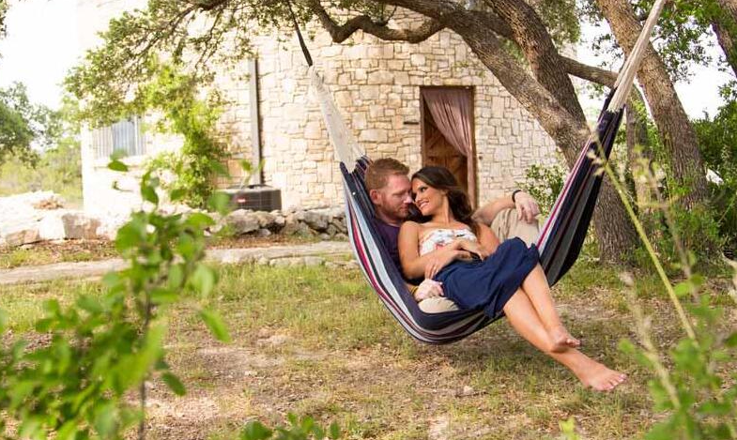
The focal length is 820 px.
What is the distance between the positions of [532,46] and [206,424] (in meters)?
3.09

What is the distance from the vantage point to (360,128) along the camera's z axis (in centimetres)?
951

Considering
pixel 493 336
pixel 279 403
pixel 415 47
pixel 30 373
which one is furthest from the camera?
pixel 415 47

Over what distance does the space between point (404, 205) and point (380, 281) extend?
0.46 meters

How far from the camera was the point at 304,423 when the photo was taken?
1.22m

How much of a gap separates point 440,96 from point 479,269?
24.3 feet

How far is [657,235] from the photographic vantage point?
462 cm

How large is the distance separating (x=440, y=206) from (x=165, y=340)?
1536 millimetres

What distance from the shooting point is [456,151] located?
10.4m

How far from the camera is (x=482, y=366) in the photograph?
3181 mm

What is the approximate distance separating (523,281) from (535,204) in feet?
2.05

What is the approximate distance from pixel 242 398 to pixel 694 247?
2882 mm

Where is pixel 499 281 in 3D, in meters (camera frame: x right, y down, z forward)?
(0.41, 0.20, 2.60)

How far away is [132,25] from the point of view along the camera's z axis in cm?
685

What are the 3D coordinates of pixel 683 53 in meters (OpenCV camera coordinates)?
(1.65, -0.88, 4.30)

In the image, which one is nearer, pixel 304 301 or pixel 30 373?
pixel 30 373

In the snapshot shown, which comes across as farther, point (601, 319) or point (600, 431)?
point (601, 319)

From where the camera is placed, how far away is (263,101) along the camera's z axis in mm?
9498

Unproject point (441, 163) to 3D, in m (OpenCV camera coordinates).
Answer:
(0.92, -0.71, 10.25)

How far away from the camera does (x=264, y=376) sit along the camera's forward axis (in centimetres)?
317

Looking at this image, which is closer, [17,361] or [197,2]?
[17,361]

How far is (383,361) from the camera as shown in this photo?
3.35m

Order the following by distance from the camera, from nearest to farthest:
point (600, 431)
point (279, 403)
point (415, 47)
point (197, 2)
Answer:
point (600, 431) < point (279, 403) < point (197, 2) < point (415, 47)
